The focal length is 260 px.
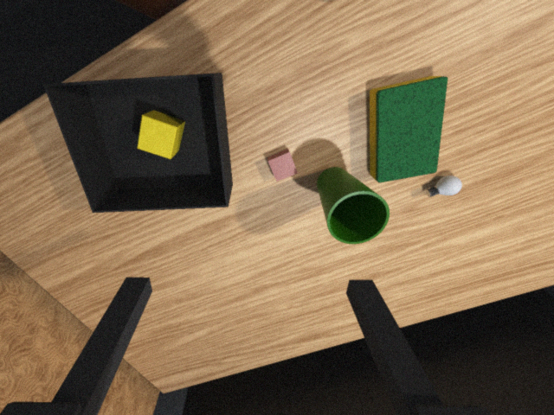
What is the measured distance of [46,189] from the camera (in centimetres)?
35.6

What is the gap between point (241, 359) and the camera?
56.5 centimetres

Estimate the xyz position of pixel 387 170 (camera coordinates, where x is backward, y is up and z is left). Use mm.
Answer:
(-354, 47, -138)

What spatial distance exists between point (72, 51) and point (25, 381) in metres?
0.964

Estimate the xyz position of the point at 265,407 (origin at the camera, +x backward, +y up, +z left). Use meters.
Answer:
(-0.604, -0.460, 0.032)

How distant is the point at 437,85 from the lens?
311mm

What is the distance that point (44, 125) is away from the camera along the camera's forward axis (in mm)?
317

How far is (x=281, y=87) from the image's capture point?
32.3 cm

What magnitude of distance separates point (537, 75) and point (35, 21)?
1251mm

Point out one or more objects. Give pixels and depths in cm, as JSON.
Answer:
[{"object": "block", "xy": [282, 165], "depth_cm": 35.1}, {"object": "bin", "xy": [114, 134], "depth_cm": 32.7}, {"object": "bulb", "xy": [446, 187], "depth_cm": 37.8}, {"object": "sponge", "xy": [406, 128], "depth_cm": 33.1}, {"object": "cup", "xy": [354, 210], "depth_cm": 35.2}, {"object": "cube", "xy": [160, 134], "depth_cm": 29.4}]

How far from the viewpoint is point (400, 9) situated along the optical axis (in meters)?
0.299

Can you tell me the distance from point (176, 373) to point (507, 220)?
695mm

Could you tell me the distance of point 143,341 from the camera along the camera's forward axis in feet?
1.709

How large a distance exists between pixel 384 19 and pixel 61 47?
1.042 m

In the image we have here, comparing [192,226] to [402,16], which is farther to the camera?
[192,226]

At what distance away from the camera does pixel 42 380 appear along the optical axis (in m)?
0.408
